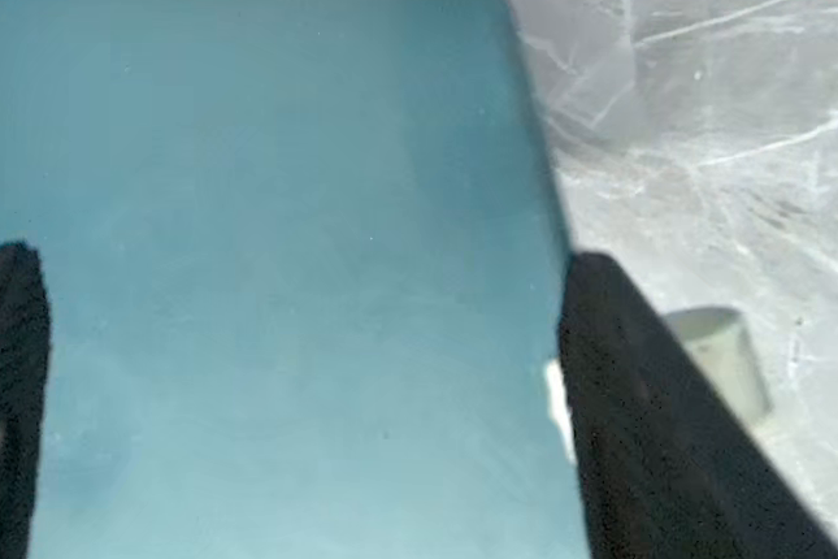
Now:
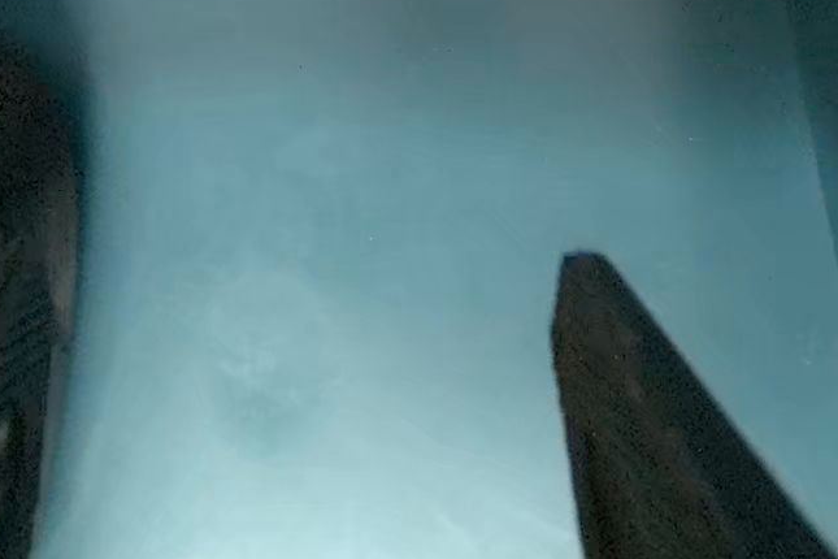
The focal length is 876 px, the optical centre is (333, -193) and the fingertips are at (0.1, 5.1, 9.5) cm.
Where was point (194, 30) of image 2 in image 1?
[1, 136]
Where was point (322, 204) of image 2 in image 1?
[123, 282]
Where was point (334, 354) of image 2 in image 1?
[144, 411]
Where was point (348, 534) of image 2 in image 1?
out of view
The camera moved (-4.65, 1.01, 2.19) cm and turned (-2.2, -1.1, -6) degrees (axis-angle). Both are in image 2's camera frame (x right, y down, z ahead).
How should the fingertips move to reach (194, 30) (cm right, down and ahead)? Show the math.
Match in image 1: (1, 136)
Lens distortion: small
Corrected for the turn = (1, 136) rotated by (2.2, 1.1, 6) degrees = (-6, 61)
Disparity in x = -6 - 194 = -200 px
Pixels from centre = -6 - 333 = -339 px
Depth = (focal length * move right - pixels from centre * move ahead) / disparity = (876 * (-4.65) - (-339) * 2.19) / (-200) = (-4073.4 - (-742.41)) / (-200) = -3330.99 / (-200) = 16.7 cm
Right of the camera: about -2.6 cm
Down from the camera: about 4.0 cm
Offset = (right, down, depth) - fingertips = (-2.6, 4.0, 16.7) - (0.1, 5.1, 9.5) = (-2.7, -1.1, 7.2) cm
If I closed now, would that point be between the fingertips? no
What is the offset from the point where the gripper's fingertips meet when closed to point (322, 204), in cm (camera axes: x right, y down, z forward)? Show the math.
Match in image 1: (123, 282)
Lens distortion: small
Corrected for the turn = (123, 282) rotated by (2.2, 1.1, 6) degrees = (99, 214)
Disparity in x = 99 - 322 = -223 px
Pixels from centre = 99 - 333 = -234 px
Depth = (focal length * move right - pixels from centre * move ahead) / disparity = (876 * (-4.65) - (-234) * 2.19) / (-223) = (-4073.4 - (-512.46)) / (-223) = -3560.94 / (-223) = 16.0 cm
Right of the camera: about -0.2 cm
Down from the camera: about 6.8 cm
Offset = (right, down, depth) - fingertips = (-0.2, 6.8, 16.0) - (0.1, 5.1, 9.5) = (-0.3, 1.7, 6.5) cm
If I closed now, would that point be between the fingertips? no
